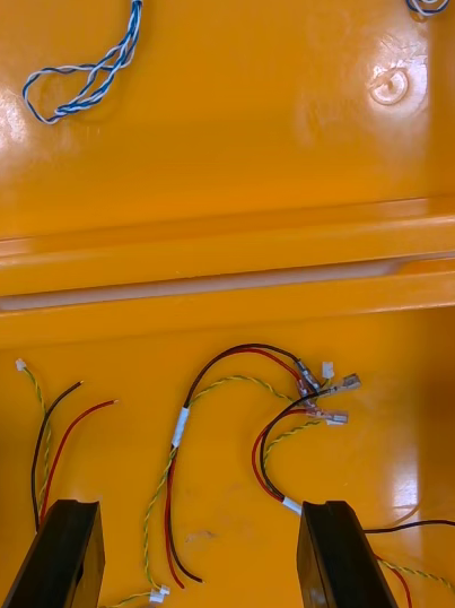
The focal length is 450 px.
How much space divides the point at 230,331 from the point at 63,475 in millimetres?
129

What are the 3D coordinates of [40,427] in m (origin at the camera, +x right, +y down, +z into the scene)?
(-0.106, 0.070, 0.247)

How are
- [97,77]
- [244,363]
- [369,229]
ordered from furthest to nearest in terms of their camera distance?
[244,363], [97,77], [369,229]

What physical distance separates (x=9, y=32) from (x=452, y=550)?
1.243 feet

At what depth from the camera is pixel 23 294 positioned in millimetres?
172

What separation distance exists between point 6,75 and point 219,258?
14.5 centimetres

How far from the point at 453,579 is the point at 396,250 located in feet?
0.775

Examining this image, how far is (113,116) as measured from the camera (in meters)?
0.214

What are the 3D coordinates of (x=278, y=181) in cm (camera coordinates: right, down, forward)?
(2.5, -6.2, 22.6)

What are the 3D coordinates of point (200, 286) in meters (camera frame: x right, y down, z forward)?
(-0.011, -0.007, 0.173)

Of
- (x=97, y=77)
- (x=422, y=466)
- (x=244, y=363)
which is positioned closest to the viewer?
(x=97, y=77)

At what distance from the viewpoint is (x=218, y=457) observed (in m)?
0.257

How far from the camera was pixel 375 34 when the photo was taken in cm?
21.3

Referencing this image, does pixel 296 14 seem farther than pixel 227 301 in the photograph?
Yes

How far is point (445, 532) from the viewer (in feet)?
0.912

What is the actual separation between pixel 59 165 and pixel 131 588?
25.3 cm

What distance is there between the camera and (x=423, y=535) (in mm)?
277

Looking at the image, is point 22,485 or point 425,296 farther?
point 22,485

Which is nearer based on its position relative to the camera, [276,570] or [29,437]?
[29,437]

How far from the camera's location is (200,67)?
0.692 ft

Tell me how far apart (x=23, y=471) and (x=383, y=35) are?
299 millimetres

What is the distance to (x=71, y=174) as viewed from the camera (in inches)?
8.61

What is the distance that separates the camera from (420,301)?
0.177m
